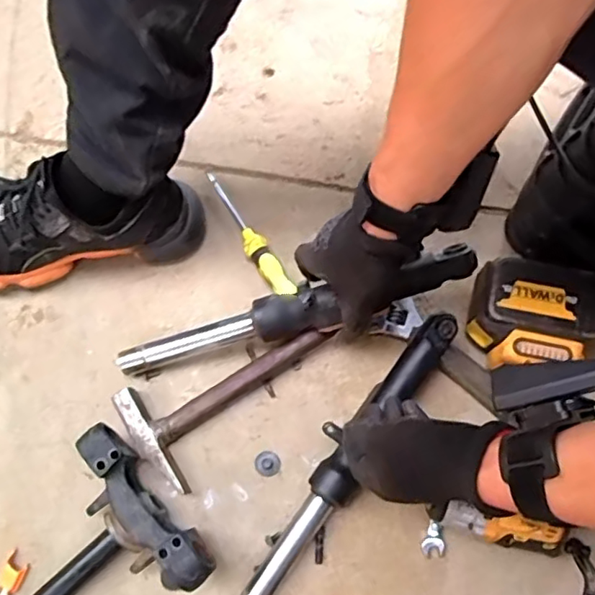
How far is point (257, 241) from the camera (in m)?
0.592
